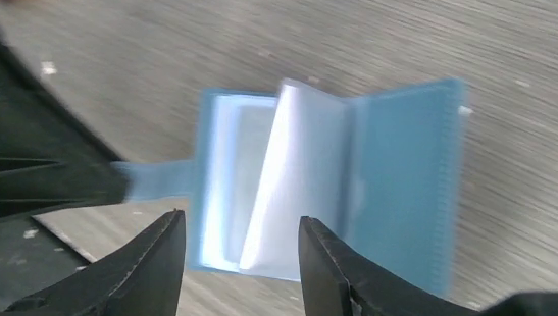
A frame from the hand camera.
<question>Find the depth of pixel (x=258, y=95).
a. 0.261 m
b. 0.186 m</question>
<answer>a</answer>
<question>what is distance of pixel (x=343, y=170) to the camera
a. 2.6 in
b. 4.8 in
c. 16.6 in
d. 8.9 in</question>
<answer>d</answer>
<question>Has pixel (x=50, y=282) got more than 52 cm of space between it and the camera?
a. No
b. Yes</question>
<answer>a</answer>
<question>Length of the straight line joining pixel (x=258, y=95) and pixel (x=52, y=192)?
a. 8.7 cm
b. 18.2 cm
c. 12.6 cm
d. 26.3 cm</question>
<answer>c</answer>
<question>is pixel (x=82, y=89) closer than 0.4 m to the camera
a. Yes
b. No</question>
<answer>a</answer>
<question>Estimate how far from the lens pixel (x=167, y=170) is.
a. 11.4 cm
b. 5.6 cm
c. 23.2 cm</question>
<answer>c</answer>
